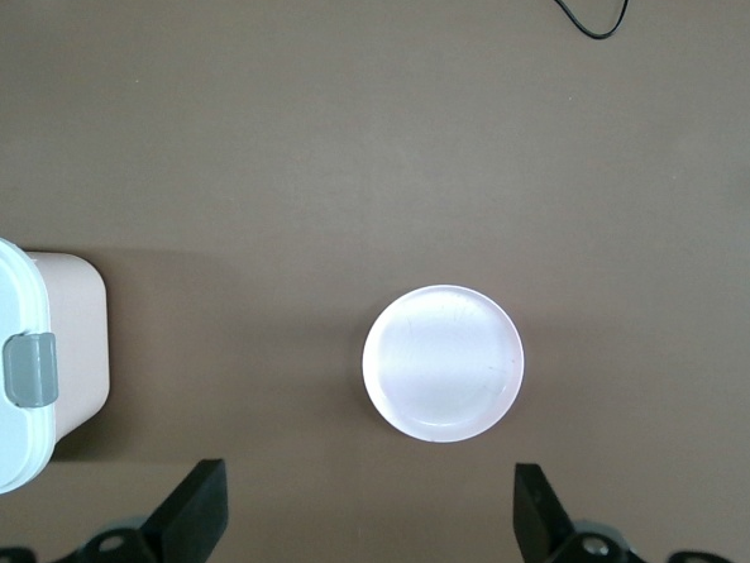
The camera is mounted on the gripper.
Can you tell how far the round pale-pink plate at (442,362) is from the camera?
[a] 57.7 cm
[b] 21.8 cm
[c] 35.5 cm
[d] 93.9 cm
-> a
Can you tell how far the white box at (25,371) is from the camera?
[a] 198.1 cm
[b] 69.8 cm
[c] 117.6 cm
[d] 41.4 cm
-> d
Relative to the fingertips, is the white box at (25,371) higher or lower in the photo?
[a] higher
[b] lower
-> a
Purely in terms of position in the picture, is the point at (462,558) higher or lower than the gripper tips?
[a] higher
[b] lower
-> b
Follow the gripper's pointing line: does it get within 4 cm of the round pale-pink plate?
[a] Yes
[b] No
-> b
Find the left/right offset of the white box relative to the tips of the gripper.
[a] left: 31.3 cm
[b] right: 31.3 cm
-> a
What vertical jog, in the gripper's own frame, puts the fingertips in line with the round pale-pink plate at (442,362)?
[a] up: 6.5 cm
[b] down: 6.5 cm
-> b
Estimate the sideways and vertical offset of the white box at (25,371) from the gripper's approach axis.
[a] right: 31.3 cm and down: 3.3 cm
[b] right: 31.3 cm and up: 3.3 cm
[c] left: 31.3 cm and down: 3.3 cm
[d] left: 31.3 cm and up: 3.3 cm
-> c
